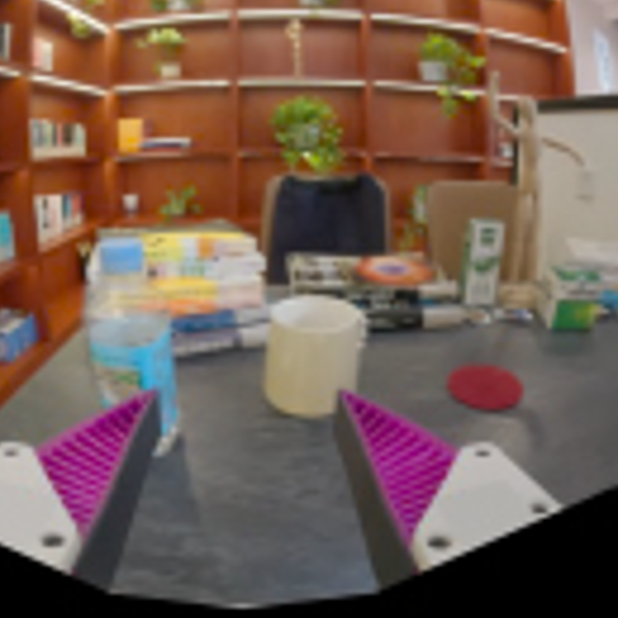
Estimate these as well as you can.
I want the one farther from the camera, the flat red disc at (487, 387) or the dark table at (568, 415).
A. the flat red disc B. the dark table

A

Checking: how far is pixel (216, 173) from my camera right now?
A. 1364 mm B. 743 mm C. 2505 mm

C

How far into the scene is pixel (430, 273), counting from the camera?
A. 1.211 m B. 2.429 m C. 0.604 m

C

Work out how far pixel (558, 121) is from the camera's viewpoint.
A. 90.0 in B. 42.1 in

B

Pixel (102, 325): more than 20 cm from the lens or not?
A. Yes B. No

A

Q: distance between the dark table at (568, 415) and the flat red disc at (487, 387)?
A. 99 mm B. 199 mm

A

